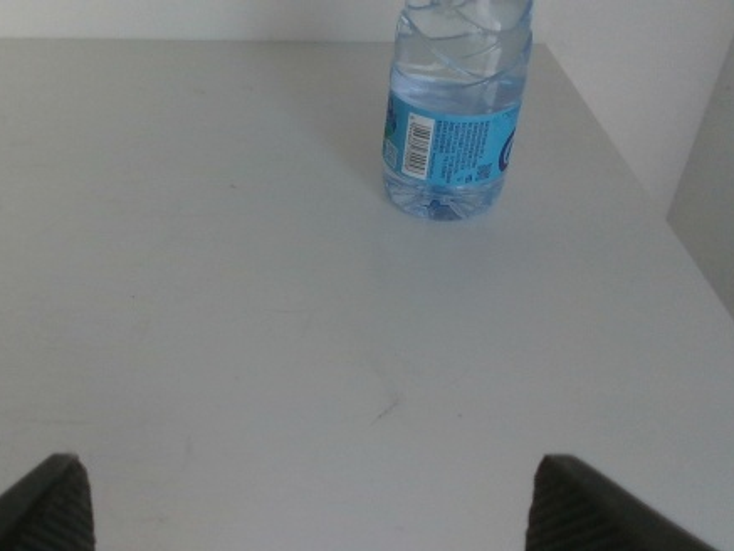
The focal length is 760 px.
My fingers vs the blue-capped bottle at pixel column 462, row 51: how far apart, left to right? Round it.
right by 3 inches
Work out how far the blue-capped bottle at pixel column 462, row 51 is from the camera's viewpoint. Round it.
around 13 inches
